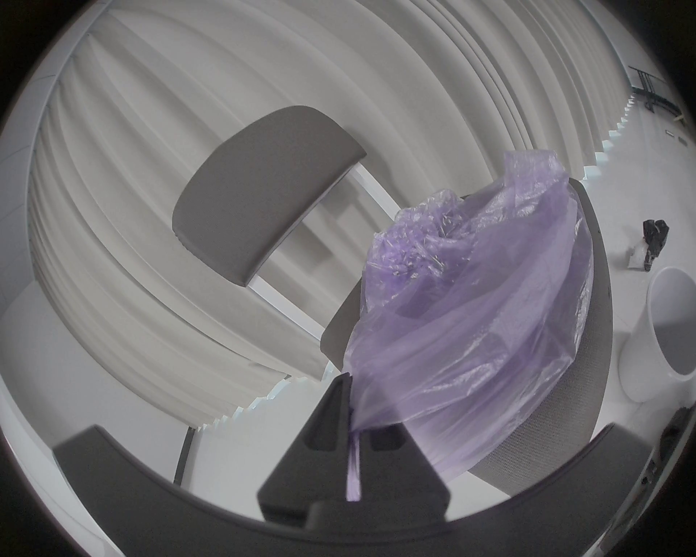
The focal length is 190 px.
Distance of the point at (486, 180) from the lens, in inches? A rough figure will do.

The camera is 18 inches from the point at (486, 180).

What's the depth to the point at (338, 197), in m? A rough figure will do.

That's 0.48 meters.

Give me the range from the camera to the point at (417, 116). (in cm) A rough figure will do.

Maybe 39 centimeters.

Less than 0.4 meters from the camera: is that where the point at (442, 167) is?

no

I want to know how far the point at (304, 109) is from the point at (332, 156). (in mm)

I get 140 millimeters.

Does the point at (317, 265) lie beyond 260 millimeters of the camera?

yes

